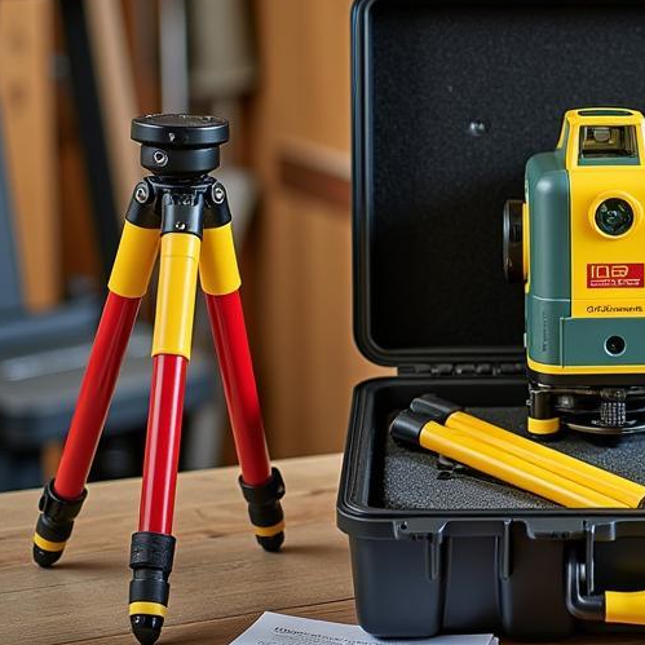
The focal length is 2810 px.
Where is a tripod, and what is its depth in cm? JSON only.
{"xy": [184, 259], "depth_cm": 169.9}
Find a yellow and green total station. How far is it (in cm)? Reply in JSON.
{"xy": [605, 281], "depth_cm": 172.8}
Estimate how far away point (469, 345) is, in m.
1.923
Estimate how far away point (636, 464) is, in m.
1.777
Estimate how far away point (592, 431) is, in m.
1.791
